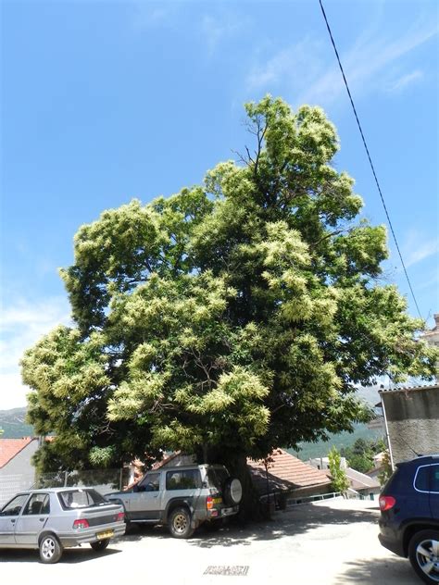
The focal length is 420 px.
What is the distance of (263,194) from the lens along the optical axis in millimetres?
16016

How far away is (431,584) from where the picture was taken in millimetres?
6055

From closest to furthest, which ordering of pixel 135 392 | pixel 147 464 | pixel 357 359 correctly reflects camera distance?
pixel 135 392 < pixel 357 359 < pixel 147 464

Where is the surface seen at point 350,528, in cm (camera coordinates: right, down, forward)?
(381, 685, 1223)

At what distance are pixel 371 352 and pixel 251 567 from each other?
797 centimetres

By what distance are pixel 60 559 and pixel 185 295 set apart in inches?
315

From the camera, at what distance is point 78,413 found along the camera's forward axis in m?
15.0

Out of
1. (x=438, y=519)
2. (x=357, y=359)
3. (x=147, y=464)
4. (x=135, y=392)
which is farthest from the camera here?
(x=147, y=464)

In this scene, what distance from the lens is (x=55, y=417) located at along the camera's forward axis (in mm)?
15320

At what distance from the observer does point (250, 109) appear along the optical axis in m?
15.4

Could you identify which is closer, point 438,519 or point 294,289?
point 438,519

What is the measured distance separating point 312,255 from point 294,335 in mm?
3578

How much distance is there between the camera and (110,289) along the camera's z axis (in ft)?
52.0

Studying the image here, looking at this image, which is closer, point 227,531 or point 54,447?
point 227,531

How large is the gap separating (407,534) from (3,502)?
16.6 metres

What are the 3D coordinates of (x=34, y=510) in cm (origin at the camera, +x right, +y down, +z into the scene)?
(-435, 513, 991)

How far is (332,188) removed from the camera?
15.7 meters

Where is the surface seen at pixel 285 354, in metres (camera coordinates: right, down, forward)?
(1.93, 1.82, 12.24)

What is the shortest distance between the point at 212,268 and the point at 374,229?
6.66 meters

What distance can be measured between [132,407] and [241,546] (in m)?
4.42

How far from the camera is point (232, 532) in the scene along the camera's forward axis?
1273cm

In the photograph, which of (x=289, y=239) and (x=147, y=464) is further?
(x=147, y=464)

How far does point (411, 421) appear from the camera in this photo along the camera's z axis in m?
13.4
